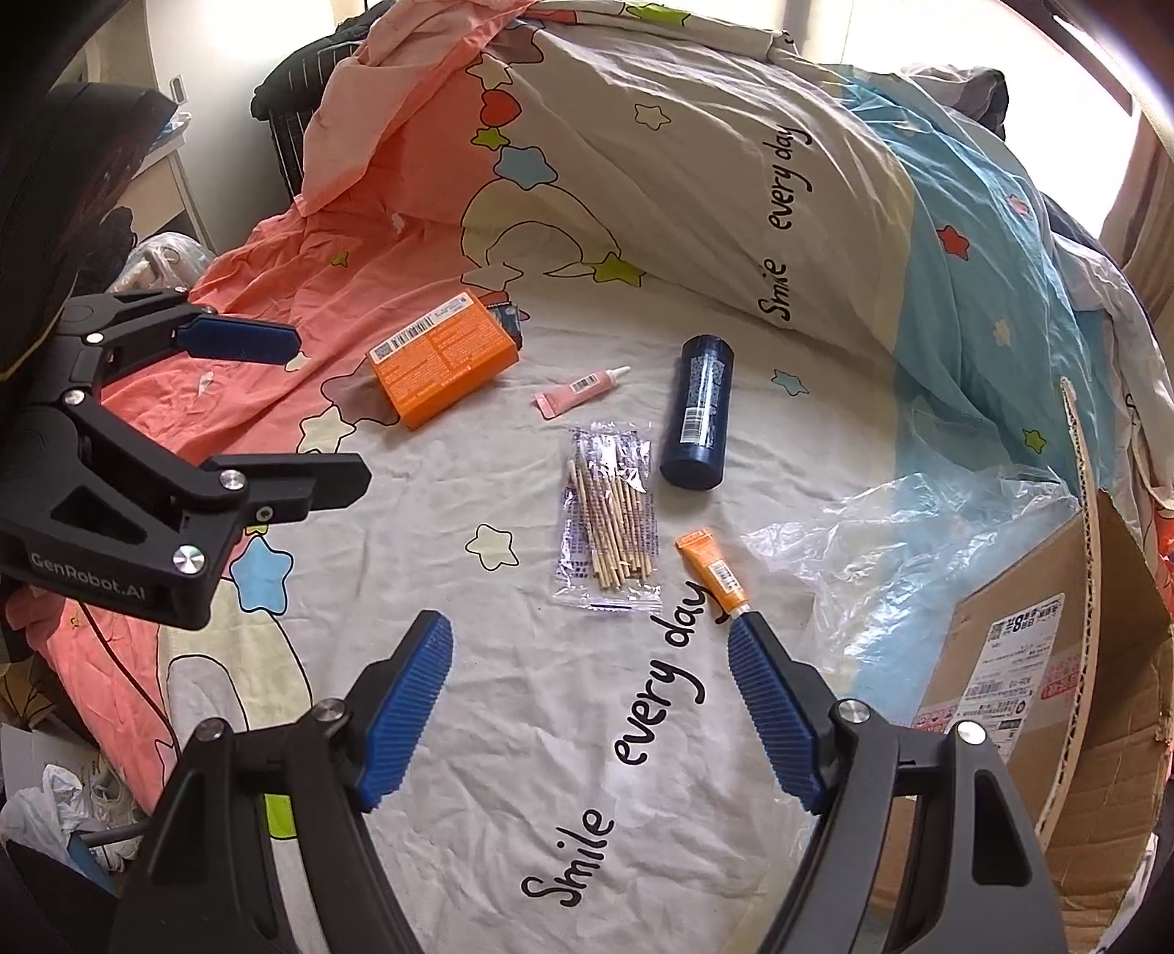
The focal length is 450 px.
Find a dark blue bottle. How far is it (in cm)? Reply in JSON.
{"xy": [698, 409], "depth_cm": 29.8}
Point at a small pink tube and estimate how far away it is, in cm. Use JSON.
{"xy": [580, 390], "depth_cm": 32.7}
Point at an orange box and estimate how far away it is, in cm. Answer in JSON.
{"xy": [441, 357], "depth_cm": 30.9}
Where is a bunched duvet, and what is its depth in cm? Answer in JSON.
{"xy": [660, 147], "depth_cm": 30.7}
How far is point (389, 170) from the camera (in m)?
0.38
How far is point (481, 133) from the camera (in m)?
0.34
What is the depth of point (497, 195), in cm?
39.7
